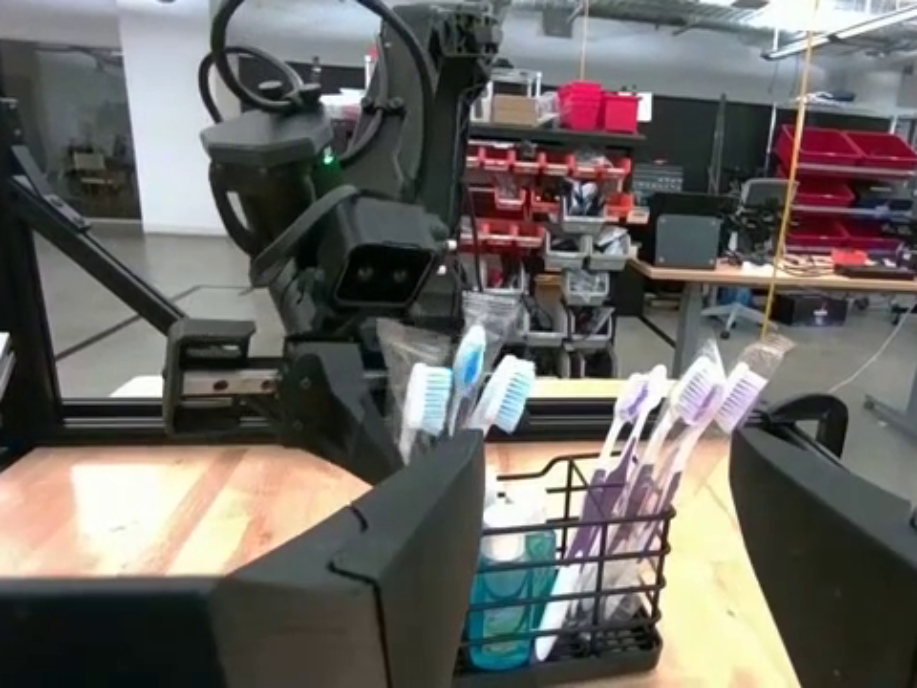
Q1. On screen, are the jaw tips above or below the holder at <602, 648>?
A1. Above

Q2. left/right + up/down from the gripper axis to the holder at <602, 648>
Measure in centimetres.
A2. Right: 2.0 centimetres; down: 22.4 centimetres

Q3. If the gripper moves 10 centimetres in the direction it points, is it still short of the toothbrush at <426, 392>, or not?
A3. Yes

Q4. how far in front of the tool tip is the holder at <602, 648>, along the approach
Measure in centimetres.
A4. 16.7 centimetres

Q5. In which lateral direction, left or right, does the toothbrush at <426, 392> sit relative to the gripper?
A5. Left

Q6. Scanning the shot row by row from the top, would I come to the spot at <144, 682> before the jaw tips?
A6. No

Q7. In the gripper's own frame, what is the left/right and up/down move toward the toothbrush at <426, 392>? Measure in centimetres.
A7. Left: 6.2 centimetres; down: 5.5 centimetres

